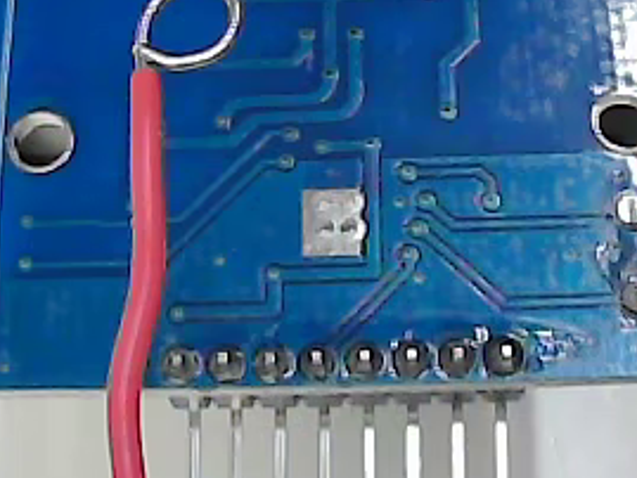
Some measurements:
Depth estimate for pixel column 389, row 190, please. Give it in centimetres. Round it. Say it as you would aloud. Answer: Nineteen centimetres.
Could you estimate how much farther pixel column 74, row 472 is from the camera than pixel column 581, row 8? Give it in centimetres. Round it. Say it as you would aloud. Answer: Six centimetres.
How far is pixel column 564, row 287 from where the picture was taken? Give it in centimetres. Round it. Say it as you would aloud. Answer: Nineteen centimetres.
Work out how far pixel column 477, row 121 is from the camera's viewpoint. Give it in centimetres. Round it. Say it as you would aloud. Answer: Twenty centimetres.
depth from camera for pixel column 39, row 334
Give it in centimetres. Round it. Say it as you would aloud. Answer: Nineteen centimetres.
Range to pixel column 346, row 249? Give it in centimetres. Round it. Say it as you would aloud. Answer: Nineteen centimetres.
